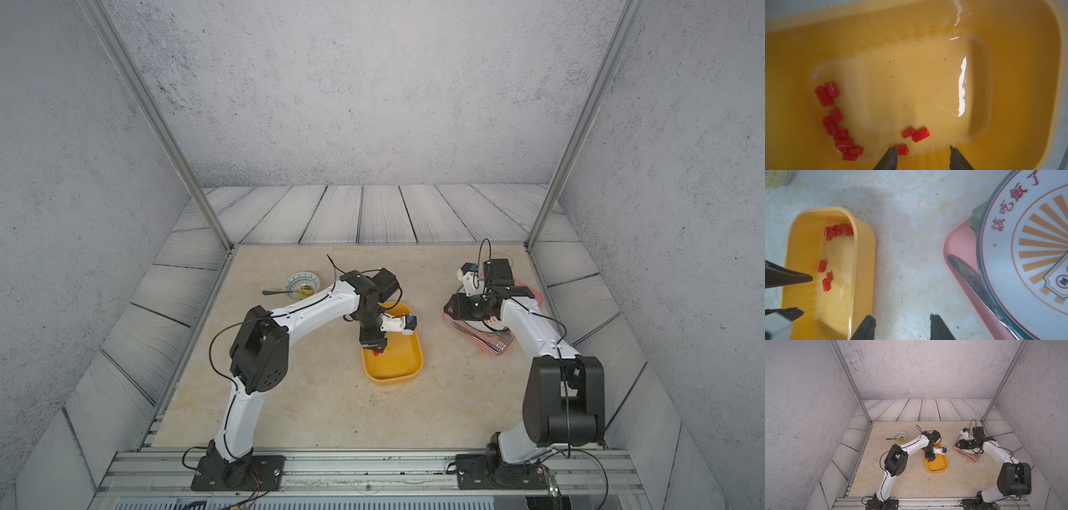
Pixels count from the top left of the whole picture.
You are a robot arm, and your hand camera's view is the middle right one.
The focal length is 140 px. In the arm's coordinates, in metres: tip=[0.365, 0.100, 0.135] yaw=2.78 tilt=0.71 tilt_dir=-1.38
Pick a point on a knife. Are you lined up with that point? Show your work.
Knife: at (973, 283)
Spot straight below the gripper: (940, 283)
Gap right in the image: about 0.044 m
Gap up in the image: about 0.005 m
Image right, in the arm's axes = (cos(yaw), sin(yaw)) = (cos(2.78), sin(2.78)) = (-0.935, 0.354)
Image up, in the arm's axes = (-sin(yaw), cos(yaw)) = (-0.354, -0.935)
Move = gap right * image right + gap up * image up = 0.044 * (-0.935, 0.354) + 0.005 * (-0.354, -0.935) = (-0.043, 0.011) m
Target = tip + move = (0.365, 0.100) + (-0.043, 0.011) = (0.322, 0.111) m
Length of the move = sqrt((-0.043)^2 + 0.011^2) = 0.044 m
Lined up (within 0.02 m)? 0.044 >= 0.02, so no
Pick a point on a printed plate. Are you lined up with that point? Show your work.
Printed plate: at (1056, 232)
Spot straight below the gripper: (940, 283)
Gap right in the image: about 0.124 m
Gap up in the image: about 0.061 m
Image right, in the arm's axes = (cos(yaw), sin(yaw)) = (cos(2.78), sin(2.78)) = (-0.935, 0.354)
Image up, in the arm's axes = (-sin(yaw), cos(yaw)) = (-0.354, -0.935)
Move = gap right * image right + gap up * image up = 0.124 * (-0.935, 0.354) + 0.061 * (-0.354, -0.935) = (-0.138, -0.013) m
Target = tip + move = (0.365, 0.100) + (-0.138, -0.013) = (0.227, 0.087) m
Length of the move = sqrt((-0.138)^2 + (-0.013)^2) = 0.139 m
Lined up (within 0.02 m)? 0.139 >= 0.02, so no
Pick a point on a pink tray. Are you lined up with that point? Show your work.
Pink tray: at (958, 241)
Spot straight below the gripper: (940, 283)
Gap right in the image: about 0.027 m
Gap up in the image: about 0.055 m
Image right, in the arm's axes = (cos(yaw), sin(yaw)) = (cos(2.78), sin(2.78)) = (-0.935, 0.354)
Image up, in the arm's axes = (-sin(yaw), cos(yaw)) = (-0.354, -0.935)
Move = gap right * image right + gap up * image up = 0.027 * (-0.935, 0.354) + 0.055 * (-0.354, -0.935) = (-0.045, -0.042) m
Target = tip + move = (0.365, 0.100) + (-0.045, -0.042) = (0.320, 0.058) m
Length of the move = sqrt((-0.045)^2 + (-0.042)^2) = 0.062 m
Lined up (within 0.02 m)? 0.062 >= 0.02, so no
